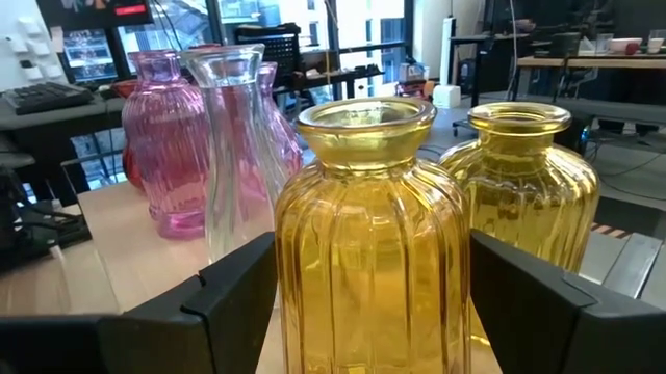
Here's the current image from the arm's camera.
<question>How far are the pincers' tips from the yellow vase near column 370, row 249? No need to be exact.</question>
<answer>Around 3cm</answer>
